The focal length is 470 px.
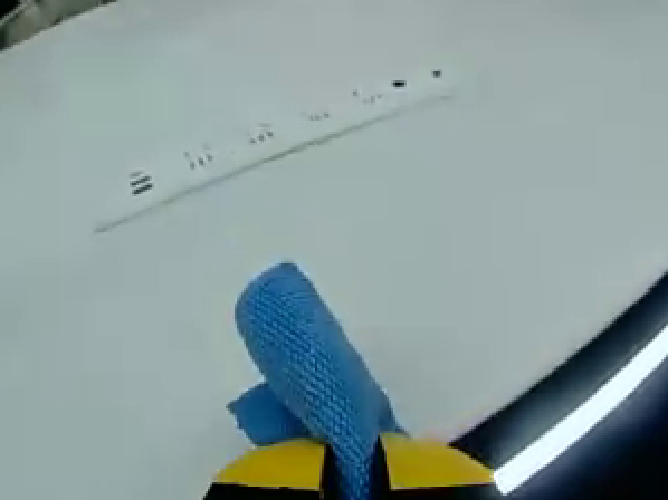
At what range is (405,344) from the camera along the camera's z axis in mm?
190

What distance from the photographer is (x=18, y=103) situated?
426mm

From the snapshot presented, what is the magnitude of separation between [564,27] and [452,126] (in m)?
0.239

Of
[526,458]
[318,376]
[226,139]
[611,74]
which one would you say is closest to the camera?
[318,376]

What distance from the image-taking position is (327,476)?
0.296 ft

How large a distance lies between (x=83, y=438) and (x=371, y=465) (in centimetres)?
14.2

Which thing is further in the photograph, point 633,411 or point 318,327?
point 633,411

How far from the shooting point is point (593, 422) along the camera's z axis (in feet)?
0.491

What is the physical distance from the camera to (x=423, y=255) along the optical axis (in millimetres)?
222

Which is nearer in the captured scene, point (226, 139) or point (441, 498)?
point (441, 498)

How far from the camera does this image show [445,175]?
260 mm

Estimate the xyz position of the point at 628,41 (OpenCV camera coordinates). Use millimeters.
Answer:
(301, -210, 379)

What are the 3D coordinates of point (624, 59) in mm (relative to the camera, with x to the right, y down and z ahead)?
(269, -174, 351)

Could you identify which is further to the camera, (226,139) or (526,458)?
(226,139)

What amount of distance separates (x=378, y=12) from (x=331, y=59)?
124mm

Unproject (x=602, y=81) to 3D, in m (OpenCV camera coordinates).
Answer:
(0.218, -0.135, 0.323)

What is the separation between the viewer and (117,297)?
0.733 ft

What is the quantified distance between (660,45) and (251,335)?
1.636 ft

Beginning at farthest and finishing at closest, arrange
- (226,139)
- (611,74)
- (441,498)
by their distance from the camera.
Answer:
(611,74) > (226,139) > (441,498)

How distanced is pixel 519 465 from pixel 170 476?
12.8 centimetres

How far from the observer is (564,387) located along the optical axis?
0.529ft

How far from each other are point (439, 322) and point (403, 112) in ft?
0.549

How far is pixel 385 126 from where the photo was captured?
29.8 centimetres
